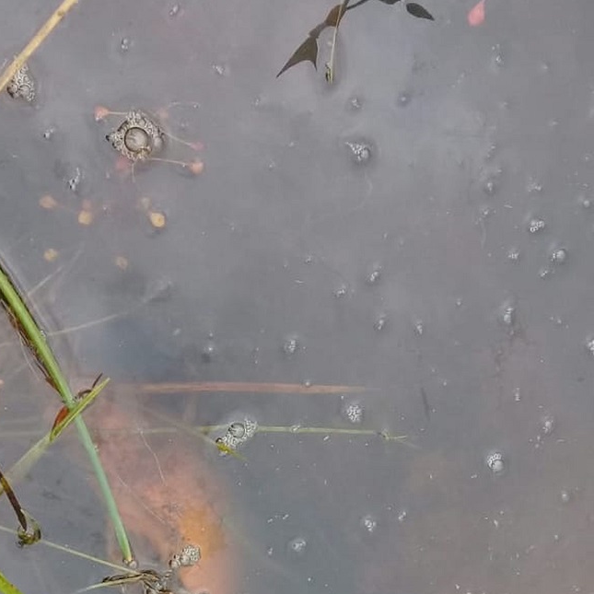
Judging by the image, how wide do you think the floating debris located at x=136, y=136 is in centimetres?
1.9 cm.
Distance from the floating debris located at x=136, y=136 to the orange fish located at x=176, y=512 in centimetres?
14.6 cm.
